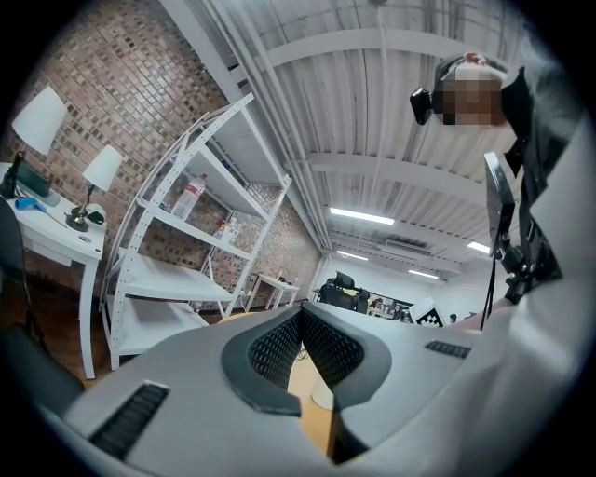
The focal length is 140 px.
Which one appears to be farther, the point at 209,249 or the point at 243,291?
the point at 243,291

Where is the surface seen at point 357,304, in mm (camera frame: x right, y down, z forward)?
(774, 882, 1700)

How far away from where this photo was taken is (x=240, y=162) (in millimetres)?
1280

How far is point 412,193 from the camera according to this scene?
1.983 meters

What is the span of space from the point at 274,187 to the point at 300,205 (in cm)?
95.9

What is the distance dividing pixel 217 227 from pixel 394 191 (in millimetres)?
2806

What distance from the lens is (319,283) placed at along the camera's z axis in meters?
5.028

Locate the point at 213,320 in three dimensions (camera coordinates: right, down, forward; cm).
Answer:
(-111.5, 108.1, 151.4)

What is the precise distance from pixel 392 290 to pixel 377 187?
3728mm

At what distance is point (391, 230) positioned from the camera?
2861 mm

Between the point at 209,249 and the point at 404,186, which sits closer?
the point at 209,249

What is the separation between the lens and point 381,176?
66.22 inches

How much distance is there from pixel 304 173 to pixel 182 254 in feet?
6.705

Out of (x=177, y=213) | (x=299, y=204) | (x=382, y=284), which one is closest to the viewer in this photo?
(x=177, y=213)

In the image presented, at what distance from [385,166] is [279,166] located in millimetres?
1584

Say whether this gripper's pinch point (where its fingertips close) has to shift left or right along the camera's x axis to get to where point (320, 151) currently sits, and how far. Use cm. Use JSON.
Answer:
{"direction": "right", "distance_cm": 33.6}

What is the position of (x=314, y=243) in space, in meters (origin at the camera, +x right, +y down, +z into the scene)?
(0.506, 0.177, 4.663)

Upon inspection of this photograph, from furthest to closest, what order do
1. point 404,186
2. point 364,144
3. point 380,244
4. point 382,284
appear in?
1. point 382,284
2. point 380,244
3. point 404,186
4. point 364,144

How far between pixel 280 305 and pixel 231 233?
119.88 inches

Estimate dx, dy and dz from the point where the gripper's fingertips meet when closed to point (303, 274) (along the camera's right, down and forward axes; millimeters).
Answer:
(119, 1105, 4306)

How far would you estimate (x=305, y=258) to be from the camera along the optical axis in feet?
14.104

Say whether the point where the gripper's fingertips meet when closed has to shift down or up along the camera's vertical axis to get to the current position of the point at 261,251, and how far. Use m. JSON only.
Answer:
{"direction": "down", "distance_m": 0.161}

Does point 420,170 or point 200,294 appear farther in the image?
point 420,170

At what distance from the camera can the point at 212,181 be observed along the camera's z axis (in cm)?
93.9

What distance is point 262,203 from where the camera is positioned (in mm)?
2028

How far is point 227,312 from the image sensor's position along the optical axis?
1127mm

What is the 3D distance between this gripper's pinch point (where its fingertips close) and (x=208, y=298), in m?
1.077
